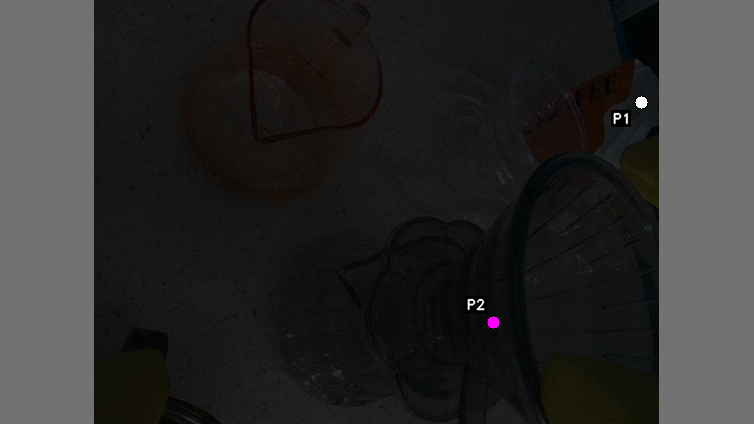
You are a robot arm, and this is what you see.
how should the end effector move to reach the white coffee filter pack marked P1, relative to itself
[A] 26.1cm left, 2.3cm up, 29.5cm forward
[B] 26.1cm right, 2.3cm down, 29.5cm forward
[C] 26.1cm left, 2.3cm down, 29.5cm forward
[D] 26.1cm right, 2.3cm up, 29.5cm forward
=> D
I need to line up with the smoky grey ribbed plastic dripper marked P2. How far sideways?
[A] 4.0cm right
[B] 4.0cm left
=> A
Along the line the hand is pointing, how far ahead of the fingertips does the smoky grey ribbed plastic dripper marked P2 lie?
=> 1.8cm
